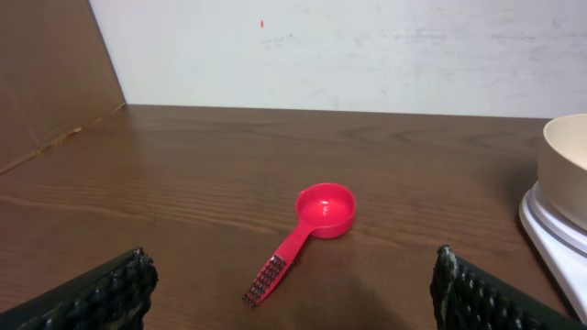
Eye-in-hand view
<question>If one sentence says the bowl seen at (559, 159) is not left of centre and another says the bowl seen at (559, 159) is not right of centre, which sentence is wrong, the second or the first?</question>
<answer>the second</answer>
<question>Sorting detections by x ascending, would the bowl seen at (559, 159) come before or after an object sitting exactly at the image centre?</question>
<answer>after</answer>
